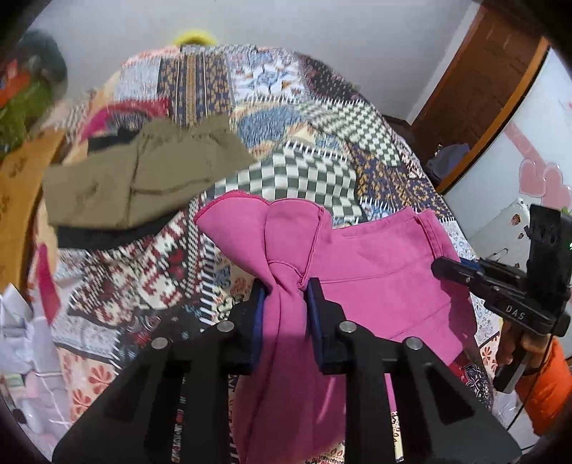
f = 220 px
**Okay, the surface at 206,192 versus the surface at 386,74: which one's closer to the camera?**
surface at 206,192

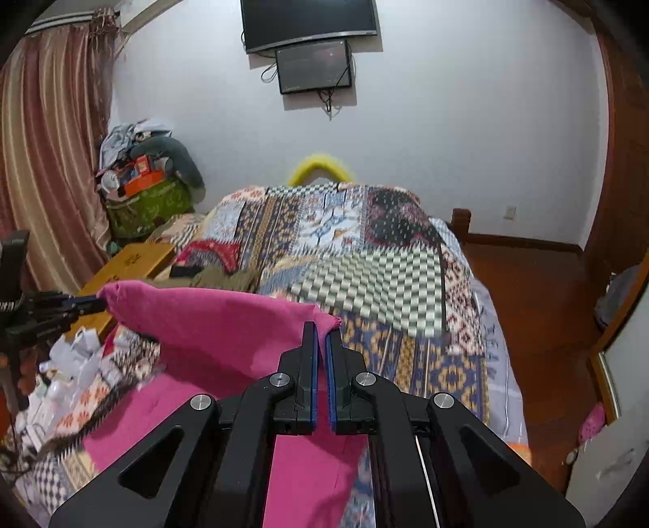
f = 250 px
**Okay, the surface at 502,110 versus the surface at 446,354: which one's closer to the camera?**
surface at 446,354

